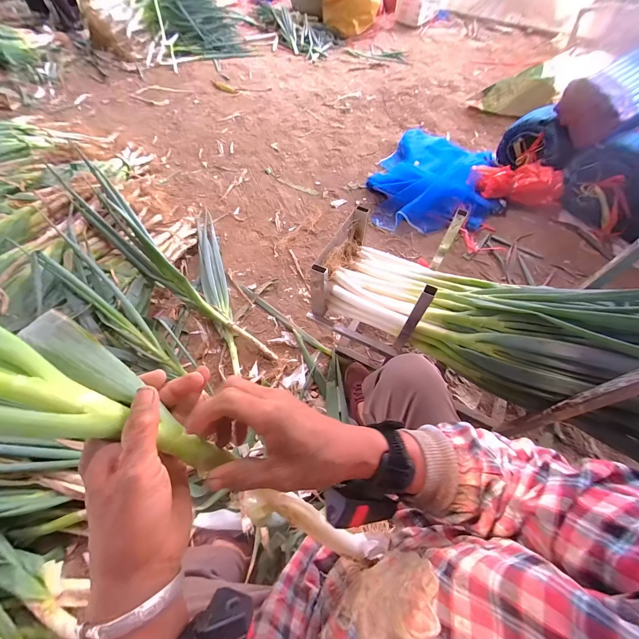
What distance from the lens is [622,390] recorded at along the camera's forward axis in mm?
450

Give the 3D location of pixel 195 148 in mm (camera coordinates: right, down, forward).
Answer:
(-682, -937, 1549)

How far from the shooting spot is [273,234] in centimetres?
120.8

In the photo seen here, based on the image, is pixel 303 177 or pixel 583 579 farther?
pixel 303 177

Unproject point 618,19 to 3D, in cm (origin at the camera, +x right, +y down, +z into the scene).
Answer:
(152.6, -152.8, 143.8)

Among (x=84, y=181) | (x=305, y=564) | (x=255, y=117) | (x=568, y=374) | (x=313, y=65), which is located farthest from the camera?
(x=313, y=65)

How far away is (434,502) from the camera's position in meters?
0.260

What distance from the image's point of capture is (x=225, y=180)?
54.74 inches

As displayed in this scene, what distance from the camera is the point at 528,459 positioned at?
268mm

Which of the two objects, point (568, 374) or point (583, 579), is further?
point (568, 374)

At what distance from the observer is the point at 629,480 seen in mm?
239

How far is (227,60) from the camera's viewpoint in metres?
2.038

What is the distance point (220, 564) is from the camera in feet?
1.722

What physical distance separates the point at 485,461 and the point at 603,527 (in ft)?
0.260

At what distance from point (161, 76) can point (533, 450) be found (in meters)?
2.773

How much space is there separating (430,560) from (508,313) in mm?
518

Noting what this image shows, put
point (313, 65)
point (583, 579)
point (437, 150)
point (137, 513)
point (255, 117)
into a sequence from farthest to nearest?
point (313, 65) → point (255, 117) → point (437, 150) → point (583, 579) → point (137, 513)

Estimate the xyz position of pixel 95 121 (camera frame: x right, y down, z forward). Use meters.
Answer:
(-1.276, -1.128, 1.608)

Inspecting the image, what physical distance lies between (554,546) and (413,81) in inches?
92.05

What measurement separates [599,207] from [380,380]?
38.96 inches

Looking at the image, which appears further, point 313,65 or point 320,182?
point 313,65

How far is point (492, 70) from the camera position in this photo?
1.650 m

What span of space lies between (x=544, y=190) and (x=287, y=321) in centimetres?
106.0
